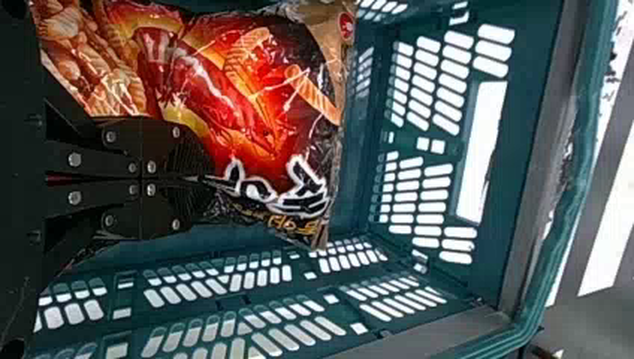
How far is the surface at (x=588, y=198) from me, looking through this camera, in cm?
210
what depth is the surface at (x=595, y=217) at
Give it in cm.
222
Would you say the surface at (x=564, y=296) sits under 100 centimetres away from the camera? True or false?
False.
